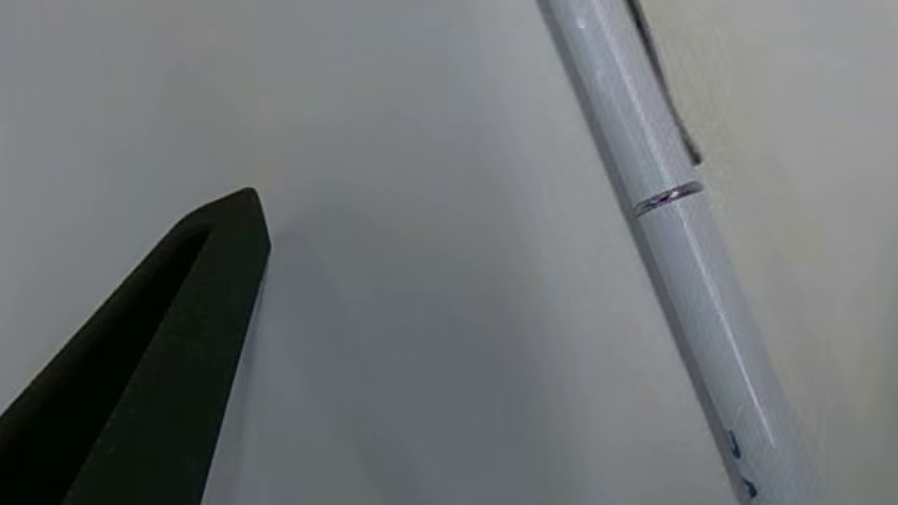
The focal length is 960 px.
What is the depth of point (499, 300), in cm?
14.1
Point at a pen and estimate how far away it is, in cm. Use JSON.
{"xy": [696, 319], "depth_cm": 14.0}
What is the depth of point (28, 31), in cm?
13.5
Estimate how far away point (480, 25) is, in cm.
14.2
